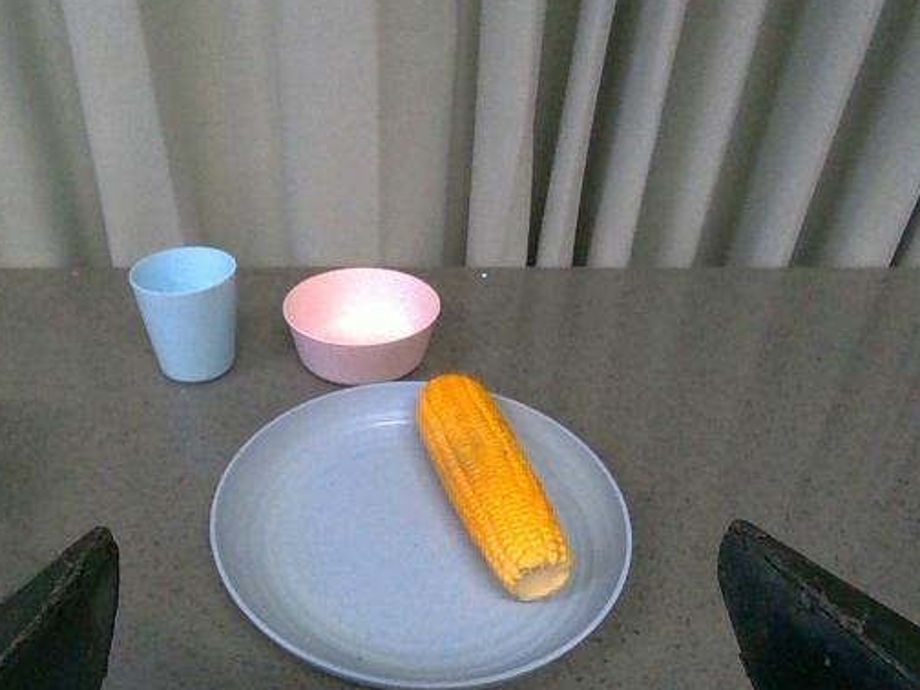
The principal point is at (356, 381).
Measured from the gripper fingertips, where does the corn sit? Use cm and the camera axes x right, y up, z backward, and give x, y, z. 6.5, -3.1, -28.3
How far and in which direction is the light blue cup from the gripper's fingertips? Give it as x, y, z in cm using camera axes x right, y up, z backward. -12.7, 7.1, -40.6
